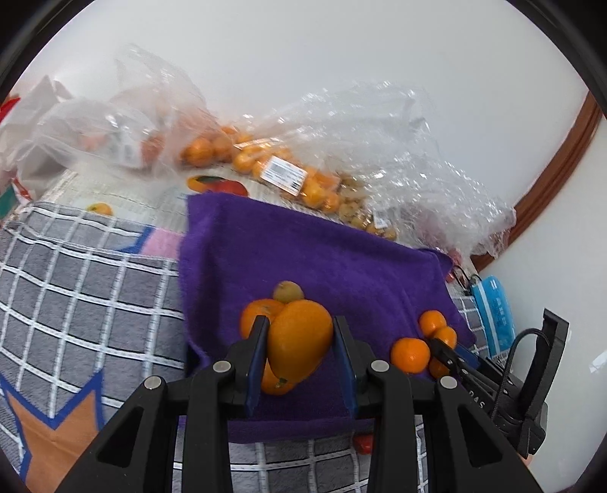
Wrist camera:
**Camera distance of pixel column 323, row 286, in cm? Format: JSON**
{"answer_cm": 24.4}

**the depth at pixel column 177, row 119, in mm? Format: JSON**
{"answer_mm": 191}

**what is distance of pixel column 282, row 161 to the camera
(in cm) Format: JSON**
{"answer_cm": 29.8}

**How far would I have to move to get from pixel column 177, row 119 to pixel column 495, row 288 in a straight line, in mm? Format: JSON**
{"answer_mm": 574}

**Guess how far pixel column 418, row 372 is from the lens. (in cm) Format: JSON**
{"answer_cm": 19.8}

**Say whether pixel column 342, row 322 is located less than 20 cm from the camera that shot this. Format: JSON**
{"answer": true}

